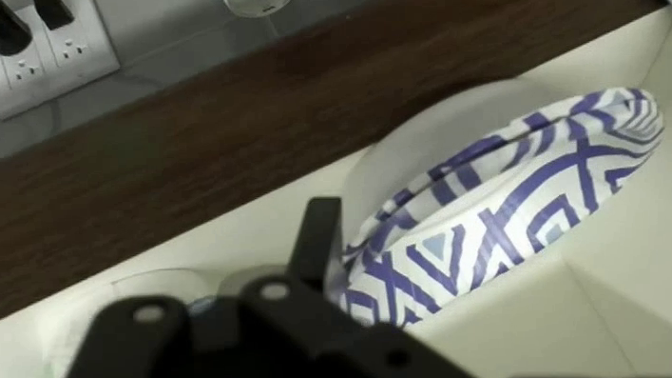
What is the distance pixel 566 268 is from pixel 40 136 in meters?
0.476

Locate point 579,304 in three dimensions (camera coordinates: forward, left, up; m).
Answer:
(0.502, -0.179, -0.084)

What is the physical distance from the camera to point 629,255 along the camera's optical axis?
401 mm

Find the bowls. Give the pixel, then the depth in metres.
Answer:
[506, 218], 0.317 metres

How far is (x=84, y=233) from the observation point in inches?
9.45

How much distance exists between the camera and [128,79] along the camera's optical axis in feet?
2.206

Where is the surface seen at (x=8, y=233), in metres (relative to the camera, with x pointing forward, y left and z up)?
(0.243, 0.108, -0.014)

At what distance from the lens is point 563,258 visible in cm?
51.1

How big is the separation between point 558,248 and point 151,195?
13.97 inches

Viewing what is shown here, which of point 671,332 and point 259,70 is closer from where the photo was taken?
point 259,70

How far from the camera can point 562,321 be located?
1.645 ft

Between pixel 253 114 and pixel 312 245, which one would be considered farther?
pixel 253 114

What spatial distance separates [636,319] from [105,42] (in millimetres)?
532

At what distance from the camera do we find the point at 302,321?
109 millimetres

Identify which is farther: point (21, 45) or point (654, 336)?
point (21, 45)

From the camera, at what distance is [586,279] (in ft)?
1.591

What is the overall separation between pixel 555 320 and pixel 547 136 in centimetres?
34.4

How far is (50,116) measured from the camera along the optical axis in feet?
2.182
